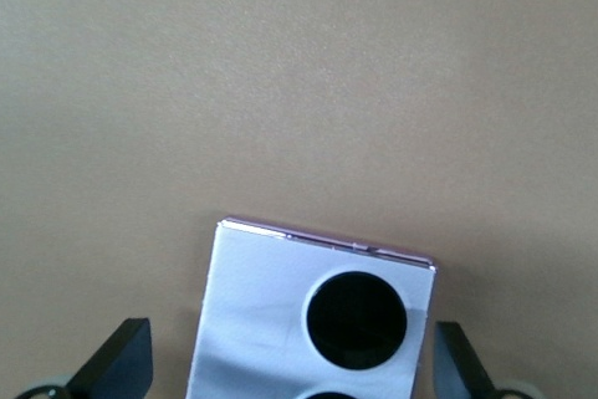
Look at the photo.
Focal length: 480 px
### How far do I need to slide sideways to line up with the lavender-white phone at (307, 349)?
0.4 cm to the right.

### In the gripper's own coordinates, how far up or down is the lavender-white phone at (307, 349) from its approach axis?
0.3 cm down.

